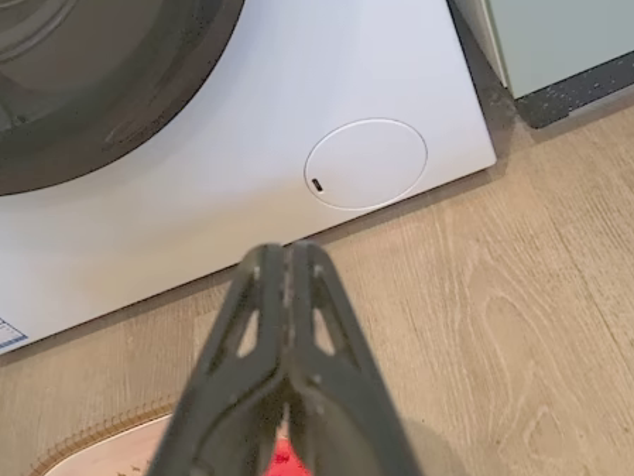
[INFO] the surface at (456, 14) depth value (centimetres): 57.6
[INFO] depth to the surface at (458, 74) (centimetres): 58.6
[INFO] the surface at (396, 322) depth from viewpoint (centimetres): 64.9
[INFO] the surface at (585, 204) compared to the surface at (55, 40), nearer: surface at (55, 40)
